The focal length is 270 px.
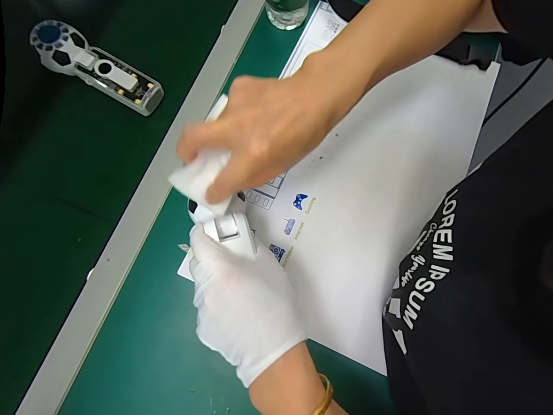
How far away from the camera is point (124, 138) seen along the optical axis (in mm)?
501

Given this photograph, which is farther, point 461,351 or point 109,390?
point 109,390

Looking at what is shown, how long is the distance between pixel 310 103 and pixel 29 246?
57.2 cm

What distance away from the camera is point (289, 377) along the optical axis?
0.667ft

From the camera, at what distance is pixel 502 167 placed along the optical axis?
189mm

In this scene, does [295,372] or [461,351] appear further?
[295,372]

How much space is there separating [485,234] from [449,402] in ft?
0.340

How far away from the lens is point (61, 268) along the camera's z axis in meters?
0.504

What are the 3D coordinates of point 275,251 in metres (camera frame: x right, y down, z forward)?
(-0.001, 0.054, 0.331)

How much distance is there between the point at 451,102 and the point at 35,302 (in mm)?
720

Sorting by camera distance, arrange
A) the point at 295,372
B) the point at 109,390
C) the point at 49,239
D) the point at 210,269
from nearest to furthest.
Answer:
1. the point at 295,372
2. the point at 210,269
3. the point at 109,390
4. the point at 49,239

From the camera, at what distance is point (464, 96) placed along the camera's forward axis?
1.265ft

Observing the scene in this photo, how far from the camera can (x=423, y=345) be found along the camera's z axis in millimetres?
180

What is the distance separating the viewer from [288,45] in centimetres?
40.3

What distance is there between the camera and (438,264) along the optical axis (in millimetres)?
200

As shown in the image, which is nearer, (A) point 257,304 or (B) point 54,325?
(A) point 257,304

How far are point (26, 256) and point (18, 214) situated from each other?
8.4 cm

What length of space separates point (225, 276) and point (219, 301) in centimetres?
2.0

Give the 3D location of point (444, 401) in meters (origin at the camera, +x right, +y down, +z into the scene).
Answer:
(0.102, 0.117, 0.165)

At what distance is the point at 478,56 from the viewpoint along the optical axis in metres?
0.377

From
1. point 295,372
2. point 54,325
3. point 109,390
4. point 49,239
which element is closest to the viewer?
point 295,372

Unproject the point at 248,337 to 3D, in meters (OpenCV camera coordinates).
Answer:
(-0.022, 0.102, 0.213)

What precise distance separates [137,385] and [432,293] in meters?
0.432
